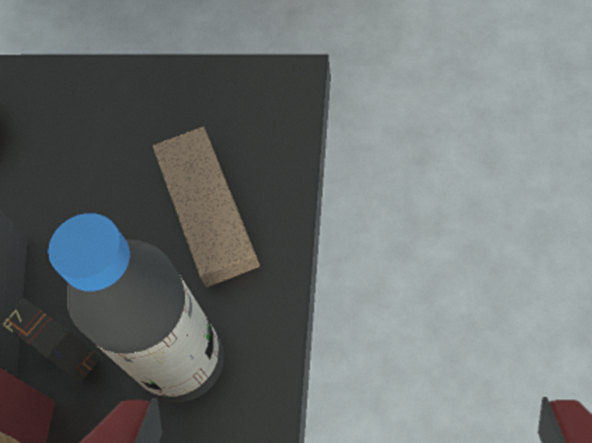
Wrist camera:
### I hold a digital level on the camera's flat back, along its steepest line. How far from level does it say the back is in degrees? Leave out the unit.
29

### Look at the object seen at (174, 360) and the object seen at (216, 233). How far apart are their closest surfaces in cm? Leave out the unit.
2.2

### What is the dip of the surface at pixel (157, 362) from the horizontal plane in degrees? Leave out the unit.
90

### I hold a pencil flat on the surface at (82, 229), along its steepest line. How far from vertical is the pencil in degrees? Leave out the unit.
90

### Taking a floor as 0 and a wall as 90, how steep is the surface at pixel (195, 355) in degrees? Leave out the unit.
90

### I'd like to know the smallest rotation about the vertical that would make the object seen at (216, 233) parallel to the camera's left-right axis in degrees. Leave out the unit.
69

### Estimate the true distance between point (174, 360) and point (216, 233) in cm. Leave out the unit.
10.9

